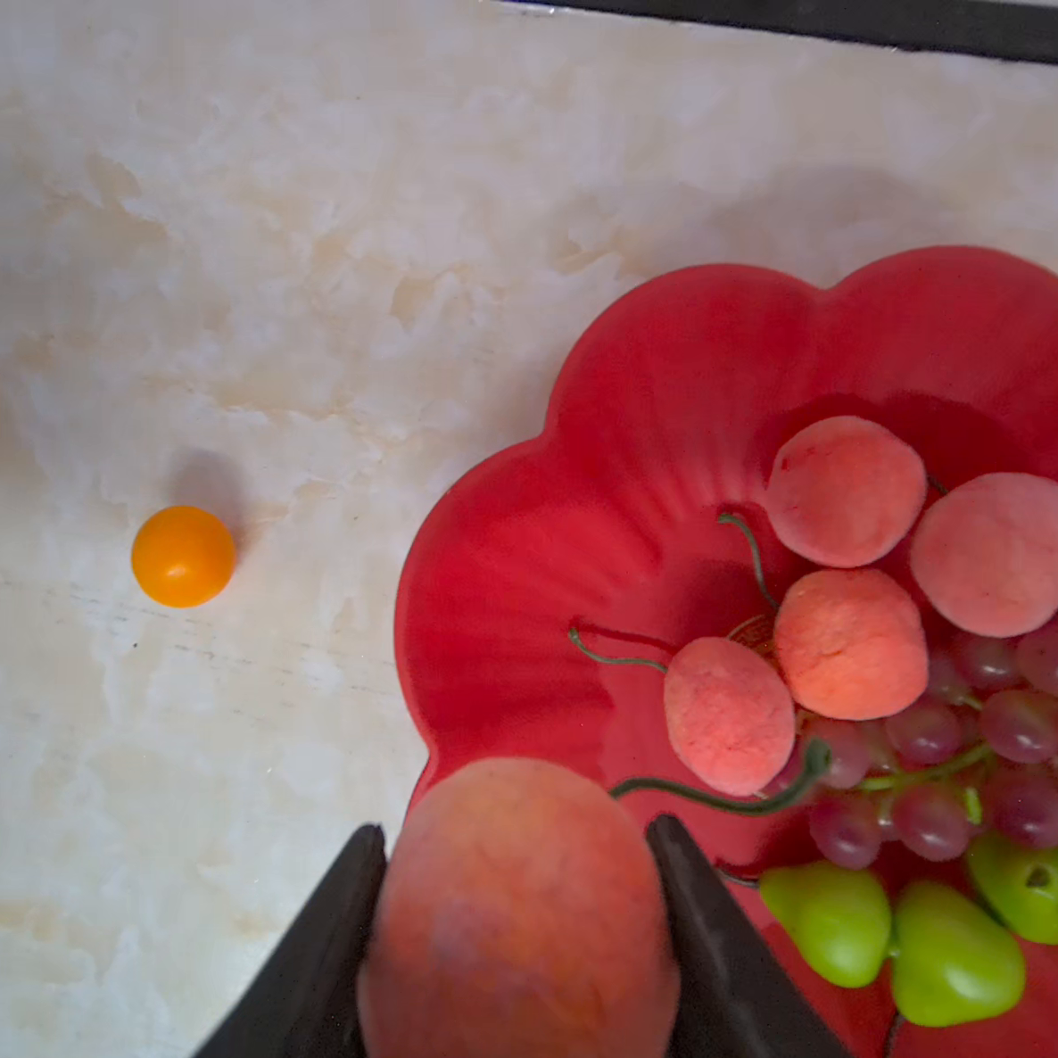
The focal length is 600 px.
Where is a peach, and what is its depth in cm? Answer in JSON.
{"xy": [518, 968], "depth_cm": 6.5}
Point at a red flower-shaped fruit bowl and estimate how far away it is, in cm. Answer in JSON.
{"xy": [953, 343], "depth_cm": 17.4}
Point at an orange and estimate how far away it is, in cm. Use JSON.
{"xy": [185, 548], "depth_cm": 20.1}
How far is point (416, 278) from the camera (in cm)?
23.1
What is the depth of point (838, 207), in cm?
22.0
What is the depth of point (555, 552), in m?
0.19
